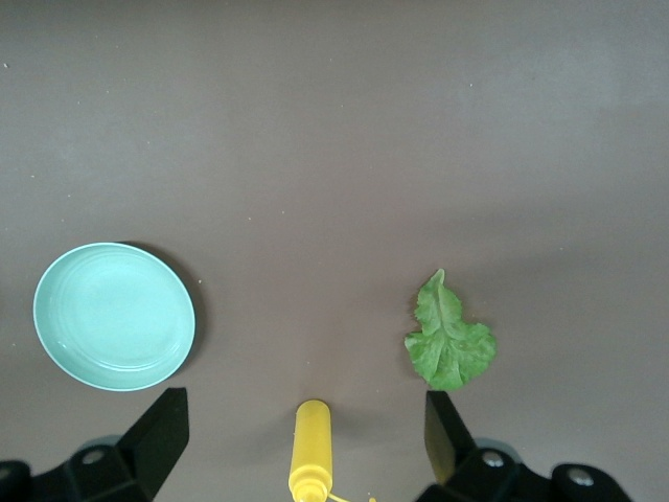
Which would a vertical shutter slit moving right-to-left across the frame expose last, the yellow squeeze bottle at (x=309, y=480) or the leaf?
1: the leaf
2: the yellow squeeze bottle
2
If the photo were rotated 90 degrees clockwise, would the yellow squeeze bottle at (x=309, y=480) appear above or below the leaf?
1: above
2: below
1
